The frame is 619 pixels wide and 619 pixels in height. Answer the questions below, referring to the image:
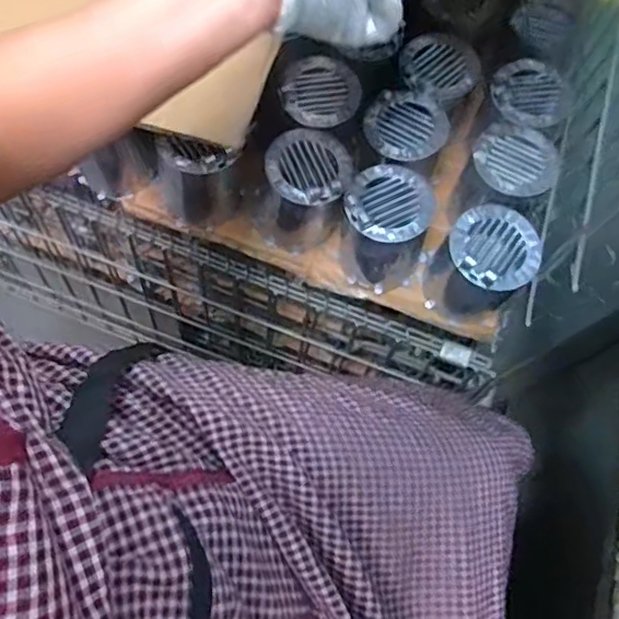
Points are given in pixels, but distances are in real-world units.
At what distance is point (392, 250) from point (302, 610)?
321mm

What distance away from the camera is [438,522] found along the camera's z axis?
529mm

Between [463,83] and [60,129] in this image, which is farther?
[463,83]

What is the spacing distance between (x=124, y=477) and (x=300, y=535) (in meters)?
0.144

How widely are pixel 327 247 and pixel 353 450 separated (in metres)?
0.267

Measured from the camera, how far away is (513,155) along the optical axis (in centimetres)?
63.2

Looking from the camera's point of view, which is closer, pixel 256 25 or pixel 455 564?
pixel 256 25

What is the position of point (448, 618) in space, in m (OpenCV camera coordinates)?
(0.112, 0.248, 0.521)

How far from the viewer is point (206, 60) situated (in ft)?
1.143

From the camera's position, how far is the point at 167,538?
35.1 cm

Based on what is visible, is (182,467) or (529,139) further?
(529,139)

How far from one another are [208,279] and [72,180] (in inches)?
8.26

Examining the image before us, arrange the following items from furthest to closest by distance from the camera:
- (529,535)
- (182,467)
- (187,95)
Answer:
(529,535)
(187,95)
(182,467)

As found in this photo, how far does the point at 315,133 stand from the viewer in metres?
0.624

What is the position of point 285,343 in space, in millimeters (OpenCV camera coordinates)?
(-35, 50, 924)

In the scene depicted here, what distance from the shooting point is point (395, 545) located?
505mm

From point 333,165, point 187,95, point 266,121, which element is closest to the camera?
point 187,95

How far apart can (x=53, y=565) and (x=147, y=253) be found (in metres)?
0.643

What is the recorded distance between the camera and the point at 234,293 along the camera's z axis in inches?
32.50

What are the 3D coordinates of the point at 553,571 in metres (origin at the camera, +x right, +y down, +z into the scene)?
(0.301, 0.322, 0.798)

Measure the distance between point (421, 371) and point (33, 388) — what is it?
1.759 feet

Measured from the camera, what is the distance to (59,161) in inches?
14.03

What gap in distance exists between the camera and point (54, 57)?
326 mm
